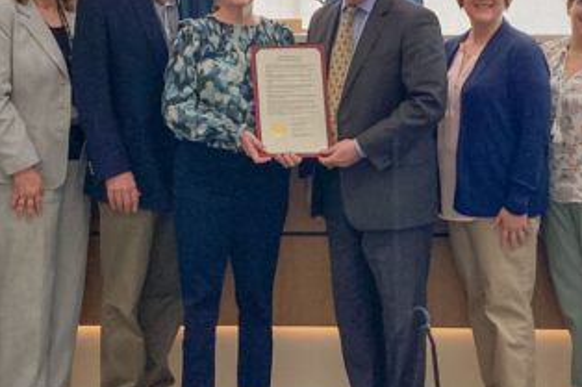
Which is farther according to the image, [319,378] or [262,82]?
[319,378]

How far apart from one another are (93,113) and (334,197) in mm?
736

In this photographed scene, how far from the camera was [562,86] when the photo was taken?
127 inches

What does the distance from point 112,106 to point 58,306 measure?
68 cm

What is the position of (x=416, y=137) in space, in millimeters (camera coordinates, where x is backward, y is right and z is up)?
(-3077, 353, 157)

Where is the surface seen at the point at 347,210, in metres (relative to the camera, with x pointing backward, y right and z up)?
(-3.12, 0.16, -0.05)

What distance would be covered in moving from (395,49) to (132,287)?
1060 mm

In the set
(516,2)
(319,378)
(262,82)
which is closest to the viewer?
(262,82)

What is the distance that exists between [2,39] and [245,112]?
2.48 ft

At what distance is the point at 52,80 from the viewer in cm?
325

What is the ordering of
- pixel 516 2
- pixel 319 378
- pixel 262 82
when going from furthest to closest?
pixel 516 2
pixel 319 378
pixel 262 82

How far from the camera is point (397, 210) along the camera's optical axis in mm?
3080

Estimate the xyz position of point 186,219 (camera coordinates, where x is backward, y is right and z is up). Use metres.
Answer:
(-3.13, -0.30, -0.07)

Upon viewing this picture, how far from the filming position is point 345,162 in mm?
3017

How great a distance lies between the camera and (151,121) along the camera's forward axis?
3.20m

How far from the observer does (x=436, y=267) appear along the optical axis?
3.65 metres

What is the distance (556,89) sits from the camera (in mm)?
3249

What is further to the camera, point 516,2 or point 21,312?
point 516,2

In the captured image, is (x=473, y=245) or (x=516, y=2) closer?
(x=473, y=245)

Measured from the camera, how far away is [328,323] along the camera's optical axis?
3.70 metres

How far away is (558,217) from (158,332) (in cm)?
128

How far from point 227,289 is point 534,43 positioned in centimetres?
131

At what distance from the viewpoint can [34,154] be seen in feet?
10.5
